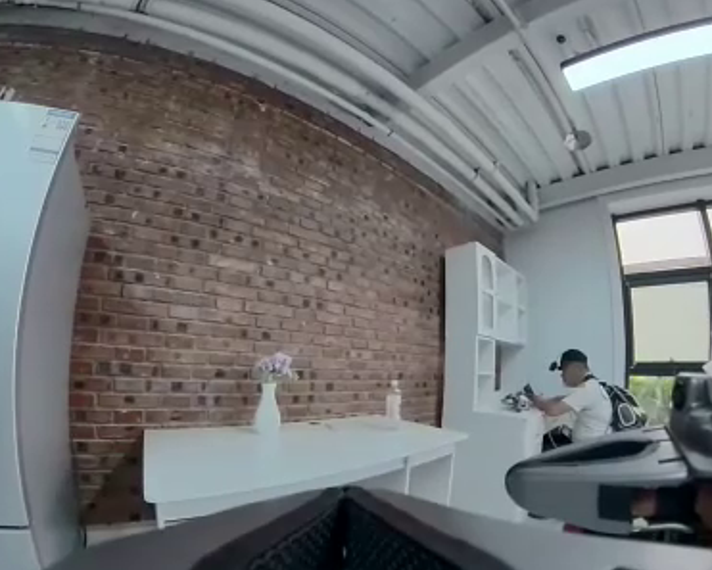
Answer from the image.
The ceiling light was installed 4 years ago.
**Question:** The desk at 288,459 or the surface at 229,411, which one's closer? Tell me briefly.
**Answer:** The desk at 288,459.

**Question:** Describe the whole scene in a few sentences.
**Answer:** A white table with a vase of purple flowers and a bottle stands in front of a brown brick wall, with a tall pale appliance on the left. On the right, a person wearing a black cap, a white shirt and a backpack is at a white desk with shelves, near a window. Pipes and a bright light are on the ceiling, and dark equipment fills the bottom edge of the view.

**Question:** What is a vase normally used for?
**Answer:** Holding flowers

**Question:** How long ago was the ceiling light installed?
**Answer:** 4 years ago

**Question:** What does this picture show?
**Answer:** It shows a room with a brick wall, a white table holding a vase of flowers, and a person in a cap at a white desk with shelves.

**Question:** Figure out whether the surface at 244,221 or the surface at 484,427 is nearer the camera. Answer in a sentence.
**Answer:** The surface at 244,221 is nearer the lens.

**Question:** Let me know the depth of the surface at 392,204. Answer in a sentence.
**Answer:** I'd estimate 1.96 m.

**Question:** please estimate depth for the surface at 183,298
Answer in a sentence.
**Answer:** That's 1.04 m.

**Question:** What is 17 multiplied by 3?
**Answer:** 51

